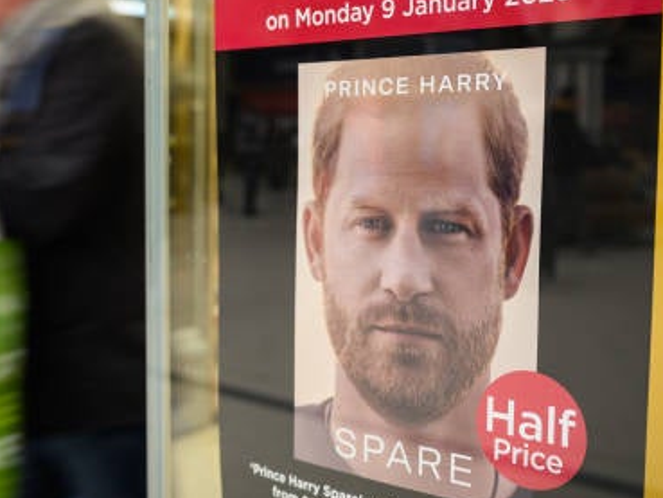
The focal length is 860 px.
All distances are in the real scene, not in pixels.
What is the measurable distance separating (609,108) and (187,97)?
74 cm

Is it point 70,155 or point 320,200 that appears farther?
point 70,155

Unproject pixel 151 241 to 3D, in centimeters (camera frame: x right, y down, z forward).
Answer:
(-32, -1, 154)

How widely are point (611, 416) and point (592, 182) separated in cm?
29

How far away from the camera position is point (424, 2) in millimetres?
1157

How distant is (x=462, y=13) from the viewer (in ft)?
3.69

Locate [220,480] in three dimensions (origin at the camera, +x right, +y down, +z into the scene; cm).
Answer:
(-19, 40, 149)

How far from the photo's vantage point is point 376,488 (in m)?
1.30

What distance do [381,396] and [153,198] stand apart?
22.1 inches

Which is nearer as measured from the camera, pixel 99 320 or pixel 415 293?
pixel 415 293

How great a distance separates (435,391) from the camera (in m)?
1.22

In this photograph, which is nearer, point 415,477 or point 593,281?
point 593,281

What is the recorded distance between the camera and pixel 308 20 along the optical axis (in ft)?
4.17

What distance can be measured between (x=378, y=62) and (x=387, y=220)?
0.22 metres

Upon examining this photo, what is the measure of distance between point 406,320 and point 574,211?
29 centimetres

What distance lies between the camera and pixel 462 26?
1.13 meters

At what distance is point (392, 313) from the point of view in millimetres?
1243

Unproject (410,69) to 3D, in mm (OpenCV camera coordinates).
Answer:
(109, -248, 1183)

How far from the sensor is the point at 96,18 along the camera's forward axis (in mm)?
1609

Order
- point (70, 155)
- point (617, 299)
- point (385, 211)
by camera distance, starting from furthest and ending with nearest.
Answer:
point (70, 155) > point (385, 211) > point (617, 299)

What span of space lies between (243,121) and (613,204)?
607 millimetres

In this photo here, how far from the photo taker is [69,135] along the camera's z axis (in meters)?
1.53

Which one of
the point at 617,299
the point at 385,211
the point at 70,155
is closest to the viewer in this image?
the point at 617,299
